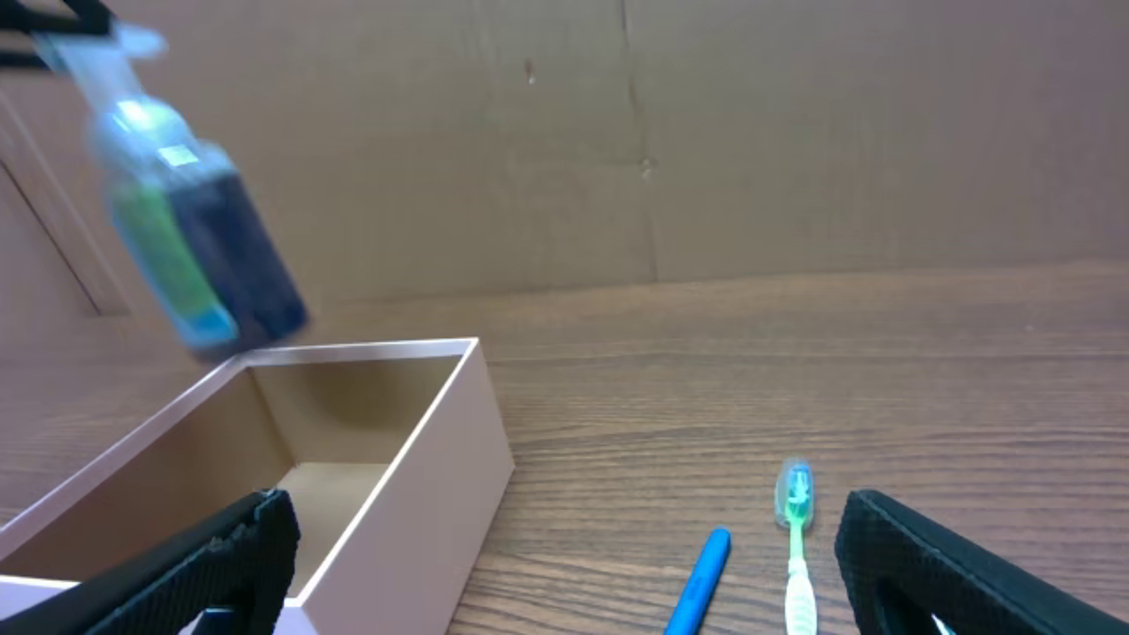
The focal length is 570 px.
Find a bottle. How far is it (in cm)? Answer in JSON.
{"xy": [179, 201], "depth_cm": 26.9}
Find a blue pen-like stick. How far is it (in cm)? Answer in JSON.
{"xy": [695, 598], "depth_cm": 26.9}
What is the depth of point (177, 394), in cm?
60.2
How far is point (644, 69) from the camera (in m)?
0.537
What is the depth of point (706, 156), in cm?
55.9
